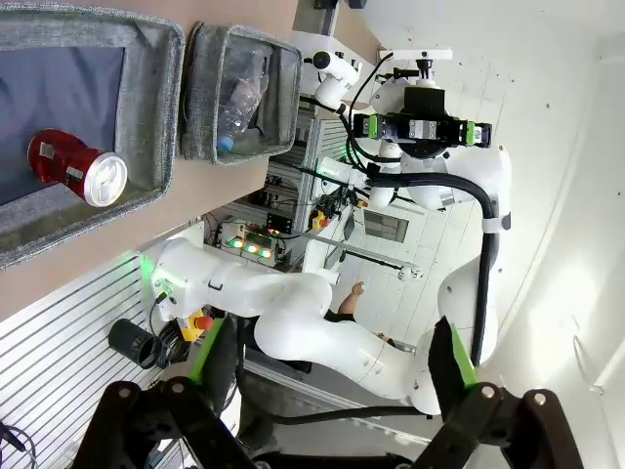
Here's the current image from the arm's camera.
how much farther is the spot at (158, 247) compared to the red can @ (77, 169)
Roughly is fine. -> 0.51 metres
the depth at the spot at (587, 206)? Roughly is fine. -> 2.29 metres
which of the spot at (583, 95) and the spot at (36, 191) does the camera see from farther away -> the spot at (583, 95)
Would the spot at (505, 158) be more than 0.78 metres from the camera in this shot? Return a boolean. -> false
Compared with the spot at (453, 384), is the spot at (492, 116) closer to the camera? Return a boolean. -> false
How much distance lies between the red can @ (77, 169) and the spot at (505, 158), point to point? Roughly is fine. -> 0.57 metres
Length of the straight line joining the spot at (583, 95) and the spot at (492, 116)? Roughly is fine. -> 0.98 metres
